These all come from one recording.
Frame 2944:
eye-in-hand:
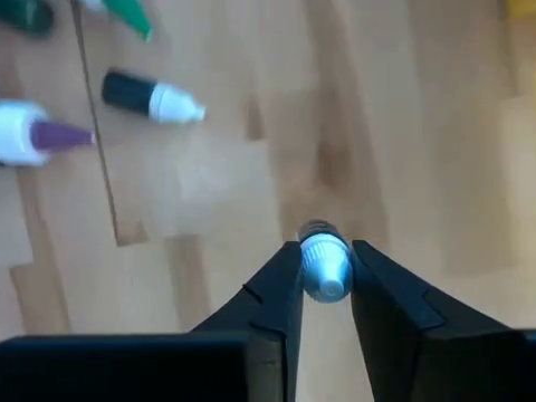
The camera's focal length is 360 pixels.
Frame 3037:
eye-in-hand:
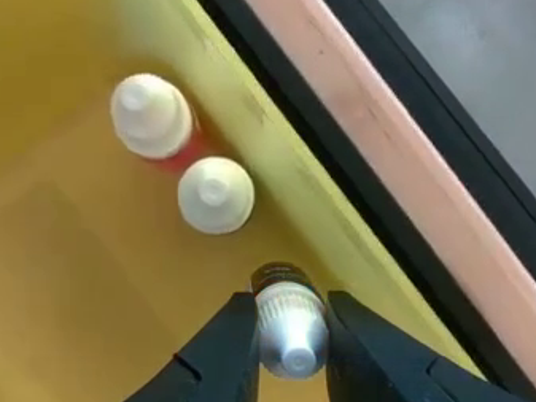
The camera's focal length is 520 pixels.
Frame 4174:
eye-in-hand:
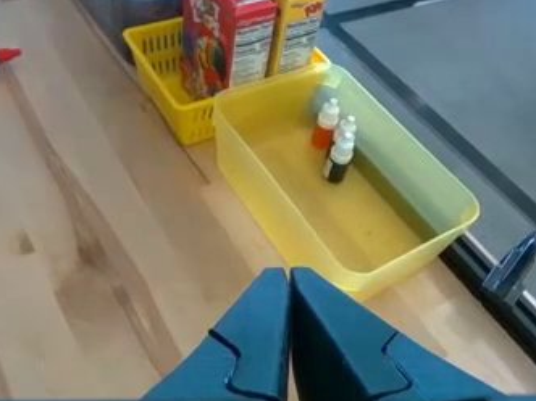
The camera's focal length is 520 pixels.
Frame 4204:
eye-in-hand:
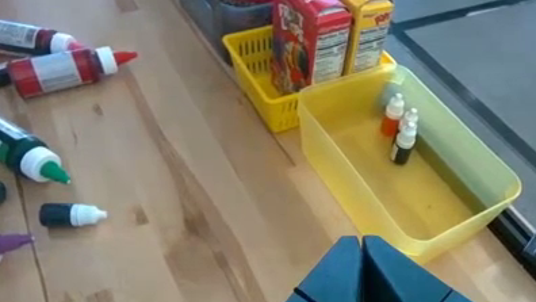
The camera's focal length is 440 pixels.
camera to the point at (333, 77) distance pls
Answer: 0.44 m
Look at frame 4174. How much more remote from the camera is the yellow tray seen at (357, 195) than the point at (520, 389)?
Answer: 0.08 m
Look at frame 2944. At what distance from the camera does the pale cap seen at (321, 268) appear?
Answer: 0.10 m
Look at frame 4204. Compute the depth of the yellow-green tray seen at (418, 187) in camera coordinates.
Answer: 0.41 m
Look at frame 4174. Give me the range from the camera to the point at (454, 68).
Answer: 2.09 m
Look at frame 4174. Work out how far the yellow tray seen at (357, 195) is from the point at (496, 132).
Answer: 1.62 m
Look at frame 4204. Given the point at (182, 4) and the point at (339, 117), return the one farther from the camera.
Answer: The point at (182, 4)
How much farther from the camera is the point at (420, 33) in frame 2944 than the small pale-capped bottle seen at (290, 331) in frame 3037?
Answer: 0.09 m
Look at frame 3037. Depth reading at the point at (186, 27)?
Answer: 0.10 m
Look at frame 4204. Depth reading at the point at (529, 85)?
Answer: 1.87 m
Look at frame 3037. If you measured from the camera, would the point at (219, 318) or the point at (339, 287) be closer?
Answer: The point at (219, 318)
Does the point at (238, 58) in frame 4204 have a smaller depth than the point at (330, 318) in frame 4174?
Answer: No
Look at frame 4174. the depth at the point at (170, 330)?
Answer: 0.34 m
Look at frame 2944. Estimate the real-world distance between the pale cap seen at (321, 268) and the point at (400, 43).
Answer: 0.15 m
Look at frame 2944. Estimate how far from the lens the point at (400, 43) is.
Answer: 0.19 m
